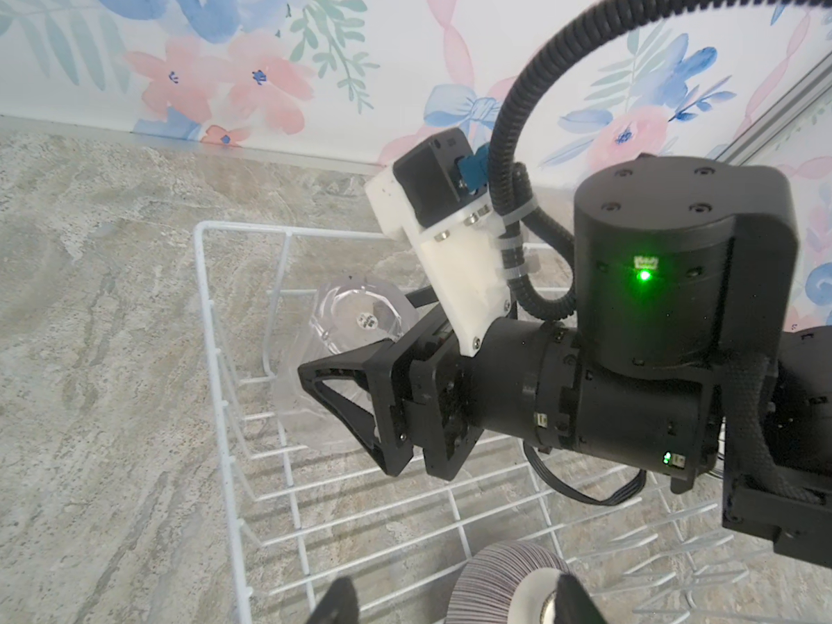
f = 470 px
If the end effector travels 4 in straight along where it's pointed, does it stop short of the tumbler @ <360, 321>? Yes.
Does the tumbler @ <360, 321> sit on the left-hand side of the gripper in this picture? Yes.
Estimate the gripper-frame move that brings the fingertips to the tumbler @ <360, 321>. 2.1 in to the left; 1.3 in down; 7.6 in forward.
